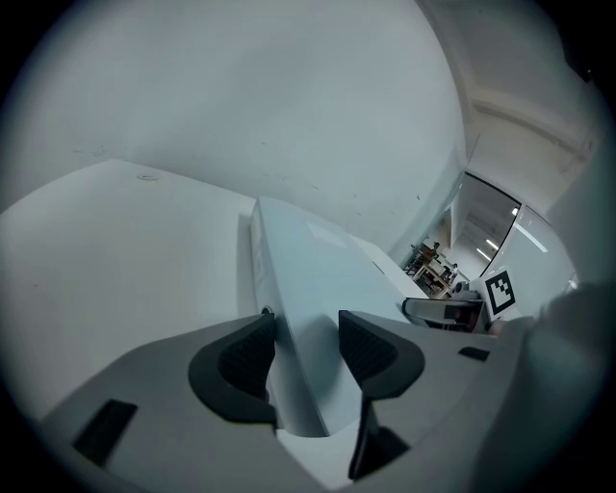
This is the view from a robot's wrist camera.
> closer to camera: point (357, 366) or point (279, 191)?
point (357, 366)
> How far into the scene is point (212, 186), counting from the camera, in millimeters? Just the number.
387
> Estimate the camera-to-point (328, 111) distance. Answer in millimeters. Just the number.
462
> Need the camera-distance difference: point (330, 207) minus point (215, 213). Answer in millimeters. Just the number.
472
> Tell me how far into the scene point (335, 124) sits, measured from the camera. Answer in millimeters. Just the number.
508
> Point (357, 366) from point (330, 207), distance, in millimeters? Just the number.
753
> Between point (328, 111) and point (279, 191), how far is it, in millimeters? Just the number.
396
